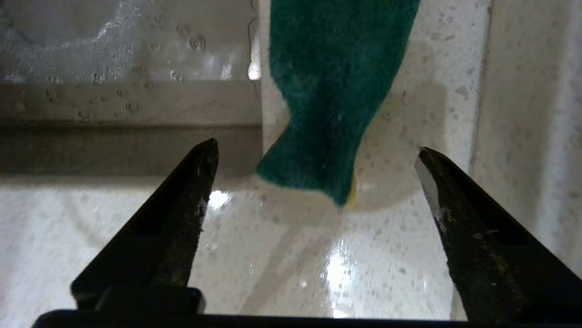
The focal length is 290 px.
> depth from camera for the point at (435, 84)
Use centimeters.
15.3 cm
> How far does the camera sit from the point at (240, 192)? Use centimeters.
16.2 cm
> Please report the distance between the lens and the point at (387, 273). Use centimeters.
17.4 cm
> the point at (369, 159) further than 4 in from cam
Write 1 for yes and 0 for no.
1
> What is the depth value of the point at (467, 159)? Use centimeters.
16.0 cm
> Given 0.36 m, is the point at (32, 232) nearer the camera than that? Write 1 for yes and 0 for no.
1
